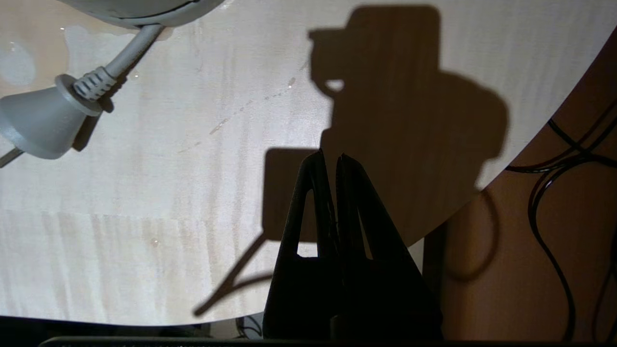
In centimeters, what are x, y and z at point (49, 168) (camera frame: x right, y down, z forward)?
(-16.2, -0.4, 19.1)

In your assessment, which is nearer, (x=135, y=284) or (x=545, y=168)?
(x=135, y=284)

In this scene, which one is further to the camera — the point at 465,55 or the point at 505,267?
the point at 505,267

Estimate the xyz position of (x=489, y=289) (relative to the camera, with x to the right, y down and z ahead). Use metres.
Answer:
(0.279, 0.178, 0.479)

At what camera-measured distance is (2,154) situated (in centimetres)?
19.0

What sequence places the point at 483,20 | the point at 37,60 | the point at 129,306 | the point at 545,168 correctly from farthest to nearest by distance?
the point at 545,168 > the point at 129,306 > the point at 37,60 > the point at 483,20

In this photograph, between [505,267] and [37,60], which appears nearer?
[37,60]

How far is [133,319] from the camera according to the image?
209 mm

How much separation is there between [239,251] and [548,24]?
0.201 m

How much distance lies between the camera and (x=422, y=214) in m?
0.173

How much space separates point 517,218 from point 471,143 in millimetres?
375

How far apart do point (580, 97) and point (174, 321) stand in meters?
0.547

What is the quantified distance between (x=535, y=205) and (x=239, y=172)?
456 millimetres

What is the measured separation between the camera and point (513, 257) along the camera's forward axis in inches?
18.27

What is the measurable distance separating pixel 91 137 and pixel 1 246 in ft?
0.349

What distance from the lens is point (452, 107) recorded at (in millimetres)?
158

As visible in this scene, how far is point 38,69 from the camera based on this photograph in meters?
0.180

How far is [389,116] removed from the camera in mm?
163

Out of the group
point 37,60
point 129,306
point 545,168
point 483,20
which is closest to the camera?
point 483,20

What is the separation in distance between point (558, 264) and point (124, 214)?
570 mm

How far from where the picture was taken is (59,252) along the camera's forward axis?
0.666 ft

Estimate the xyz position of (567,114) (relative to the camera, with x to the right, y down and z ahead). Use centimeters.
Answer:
(35.7, -8.5, 42.5)

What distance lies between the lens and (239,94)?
16.8 centimetres
